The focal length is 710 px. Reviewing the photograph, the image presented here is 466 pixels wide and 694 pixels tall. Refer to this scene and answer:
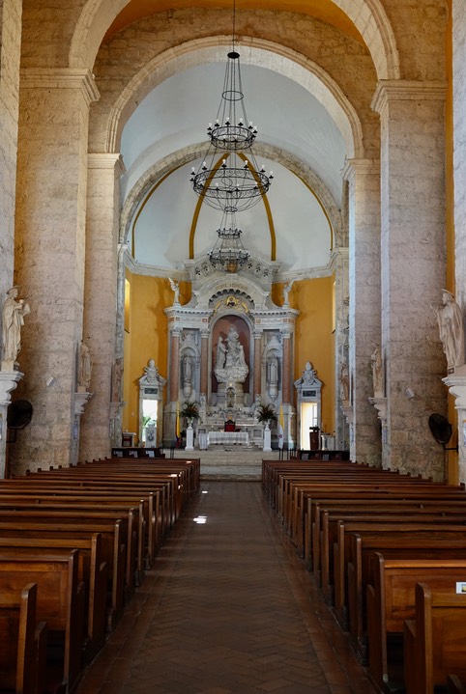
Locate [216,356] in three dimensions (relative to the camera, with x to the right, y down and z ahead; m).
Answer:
(-0.62, 0.35, 26.06)

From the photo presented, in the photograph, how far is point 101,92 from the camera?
1481 cm

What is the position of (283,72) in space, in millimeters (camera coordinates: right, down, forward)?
(1133, -6132, 15930)

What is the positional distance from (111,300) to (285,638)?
11086 millimetres

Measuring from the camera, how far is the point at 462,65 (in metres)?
8.73

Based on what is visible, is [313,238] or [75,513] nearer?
[75,513]

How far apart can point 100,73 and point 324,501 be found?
11.9 metres

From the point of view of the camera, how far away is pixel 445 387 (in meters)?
11.1

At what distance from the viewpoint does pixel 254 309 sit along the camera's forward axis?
1000 inches

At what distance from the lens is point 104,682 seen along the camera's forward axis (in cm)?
353

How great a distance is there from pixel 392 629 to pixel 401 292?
8541 mm

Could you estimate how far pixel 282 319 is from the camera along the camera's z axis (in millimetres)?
25047

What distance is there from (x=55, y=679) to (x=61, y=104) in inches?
402

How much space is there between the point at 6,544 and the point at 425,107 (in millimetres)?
10530

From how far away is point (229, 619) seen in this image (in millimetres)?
4590

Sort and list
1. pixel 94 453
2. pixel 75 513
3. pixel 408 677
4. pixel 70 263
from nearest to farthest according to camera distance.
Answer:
1. pixel 408 677
2. pixel 75 513
3. pixel 70 263
4. pixel 94 453

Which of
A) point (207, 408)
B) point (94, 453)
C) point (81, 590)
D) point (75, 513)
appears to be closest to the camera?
point (81, 590)

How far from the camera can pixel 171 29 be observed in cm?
1522

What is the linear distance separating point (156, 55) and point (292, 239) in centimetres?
1131

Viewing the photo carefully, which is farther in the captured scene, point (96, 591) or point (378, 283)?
point (378, 283)

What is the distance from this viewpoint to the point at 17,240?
37.5 feet

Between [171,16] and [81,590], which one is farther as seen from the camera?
[171,16]

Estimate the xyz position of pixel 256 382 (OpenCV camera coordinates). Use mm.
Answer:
(842, 1271, 25344)
